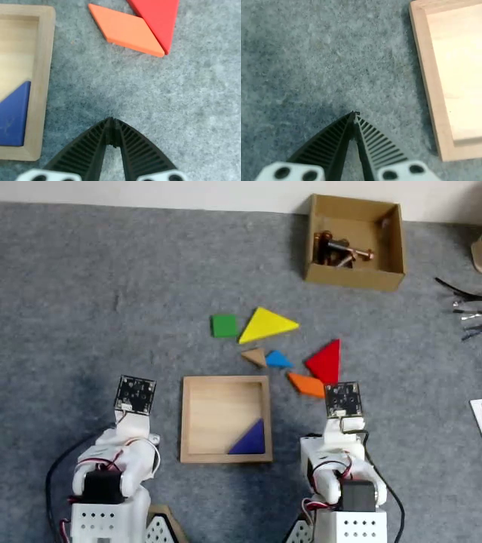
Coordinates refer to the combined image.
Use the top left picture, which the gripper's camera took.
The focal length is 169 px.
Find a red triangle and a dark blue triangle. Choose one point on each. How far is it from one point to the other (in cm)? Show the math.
Red triangle: at (158, 15), depth ≈ 14.1 cm
Dark blue triangle: at (13, 117), depth ≈ 12.4 cm
Gap in the image plane ≈ 13.6 cm
Depth gap = 14.1 − 12.4 = 1.7 cm
Total distance = √(gap in the image plane² + depth gap²) = √(13.6² + 1.7²) = 13.7 cm
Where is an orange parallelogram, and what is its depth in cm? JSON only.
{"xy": [128, 34], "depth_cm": 13.7}
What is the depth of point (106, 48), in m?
0.144
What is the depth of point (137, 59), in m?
0.143
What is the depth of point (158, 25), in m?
0.140
